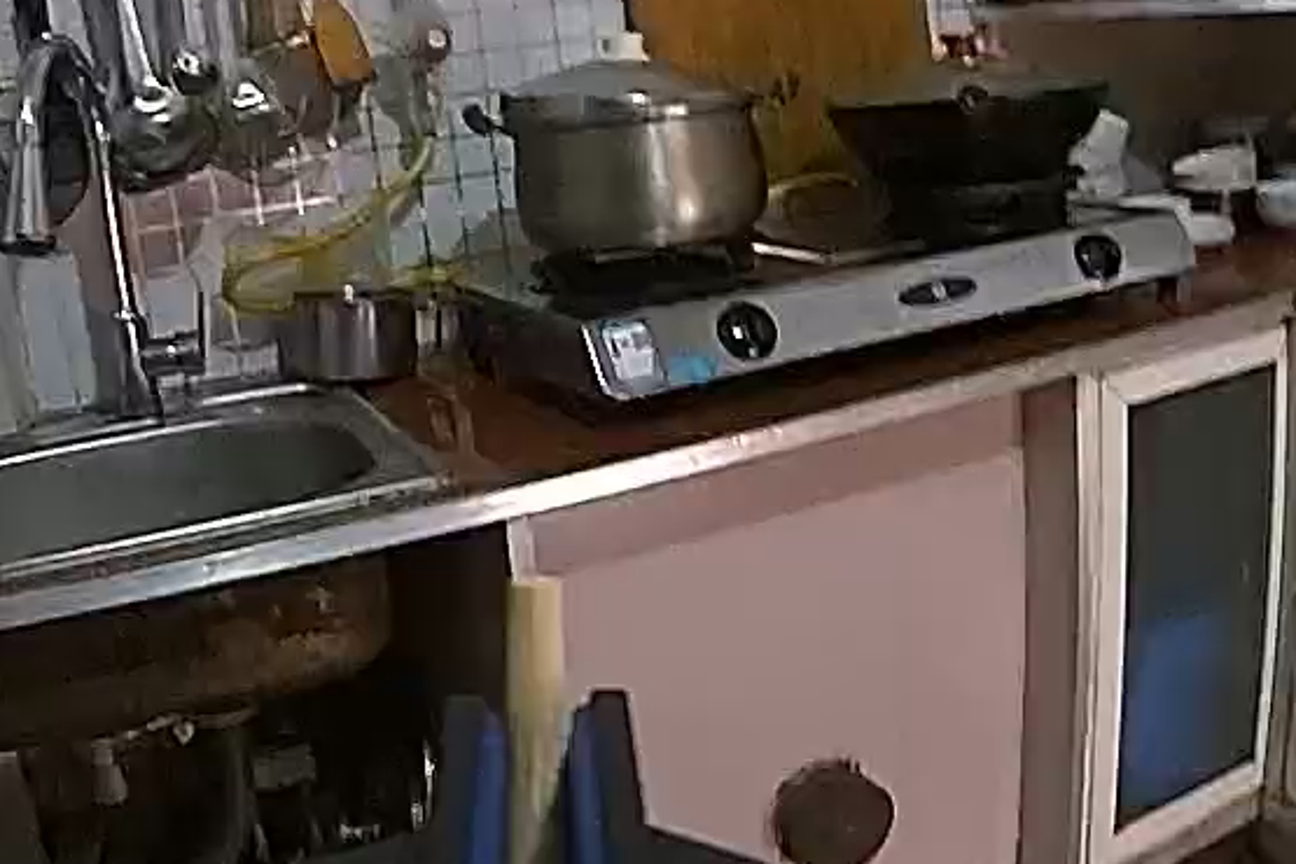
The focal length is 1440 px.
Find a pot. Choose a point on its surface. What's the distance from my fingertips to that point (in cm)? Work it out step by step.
Where the fingertips would meet: at (538, 755), depth ~ 12.9 cm
Pot: at (631, 159), depth ~ 128.9 cm
Ahead = object depth - fingertip depth = 128.9 - 12.9 = 116.0 cm
Right of the fingertips ~ 9.4 cm
Down from the fingertips ~ -21.5 cm
Total distance = sqrt(ahead**2 + right**2 + down**2) = sqrt(116.0**2 + 9.4**2 + (-21.5)**2) = 118.3 cm
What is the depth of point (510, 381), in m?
1.39
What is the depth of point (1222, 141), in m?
1.89
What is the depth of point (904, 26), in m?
1.79
